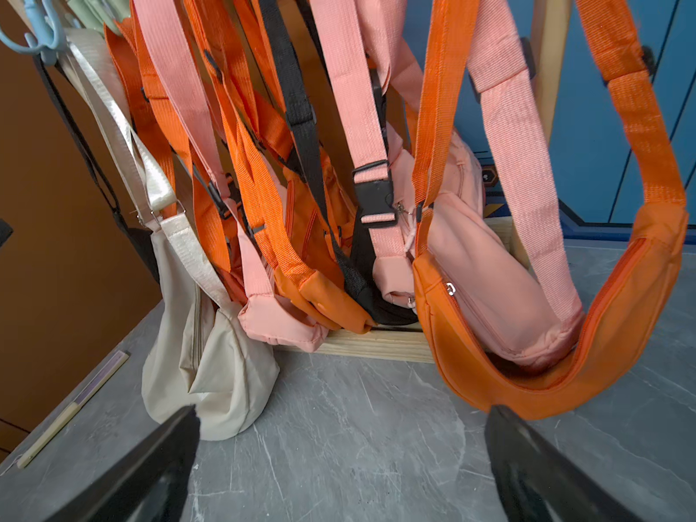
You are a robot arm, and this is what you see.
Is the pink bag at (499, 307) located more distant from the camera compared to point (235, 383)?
no
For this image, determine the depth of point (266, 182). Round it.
27 centimetres or so.
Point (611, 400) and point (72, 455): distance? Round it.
I'd say 80 centimetres.
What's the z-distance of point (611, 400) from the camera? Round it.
34 centimetres, roughly.
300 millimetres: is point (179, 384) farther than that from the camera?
yes
